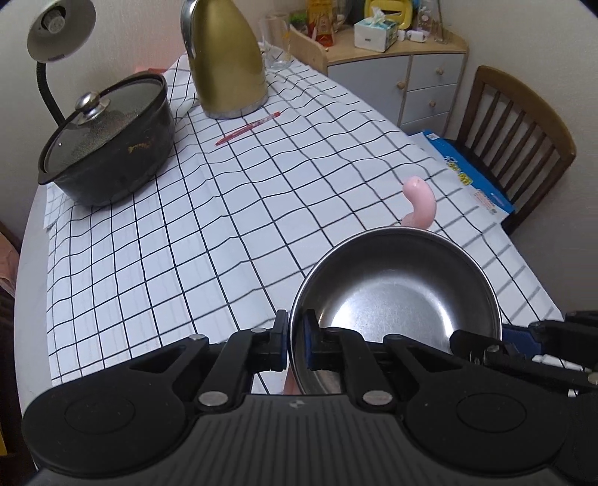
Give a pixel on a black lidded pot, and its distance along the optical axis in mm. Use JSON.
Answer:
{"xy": [108, 146], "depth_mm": 301}

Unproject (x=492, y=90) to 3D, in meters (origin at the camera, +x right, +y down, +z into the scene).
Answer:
(0.657, -0.530, 0.650)

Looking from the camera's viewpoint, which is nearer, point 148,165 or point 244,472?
point 244,472

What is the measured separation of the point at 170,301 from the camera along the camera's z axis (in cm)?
31.2

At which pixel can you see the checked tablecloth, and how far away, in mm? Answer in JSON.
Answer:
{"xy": [209, 209], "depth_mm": 373}

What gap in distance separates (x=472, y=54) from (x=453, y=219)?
2.664 feet

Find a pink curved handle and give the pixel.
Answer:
(421,204)

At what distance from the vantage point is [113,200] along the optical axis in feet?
1.273

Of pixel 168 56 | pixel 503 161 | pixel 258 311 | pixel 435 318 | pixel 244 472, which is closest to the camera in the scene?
pixel 244 472

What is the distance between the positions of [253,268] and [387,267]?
187 millimetres

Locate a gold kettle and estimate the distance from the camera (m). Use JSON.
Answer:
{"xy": [224, 60], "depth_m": 0.393}

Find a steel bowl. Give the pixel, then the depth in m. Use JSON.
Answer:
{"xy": [396, 299], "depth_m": 0.171}

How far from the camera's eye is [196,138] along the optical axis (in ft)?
1.533

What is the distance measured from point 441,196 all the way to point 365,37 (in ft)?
1.691

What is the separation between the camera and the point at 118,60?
55.3cm

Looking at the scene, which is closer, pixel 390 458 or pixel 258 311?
pixel 390 458

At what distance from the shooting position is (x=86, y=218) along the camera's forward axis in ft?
1.305

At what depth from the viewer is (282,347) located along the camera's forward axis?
0.105m

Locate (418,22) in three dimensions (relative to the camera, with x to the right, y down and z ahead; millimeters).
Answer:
(425, -781, 658)

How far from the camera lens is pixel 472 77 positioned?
2.324ft

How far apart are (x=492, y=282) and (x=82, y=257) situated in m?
0.595

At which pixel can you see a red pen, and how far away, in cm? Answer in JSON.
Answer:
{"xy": [249, 128], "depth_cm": 46.1}

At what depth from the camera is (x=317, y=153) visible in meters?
0.415
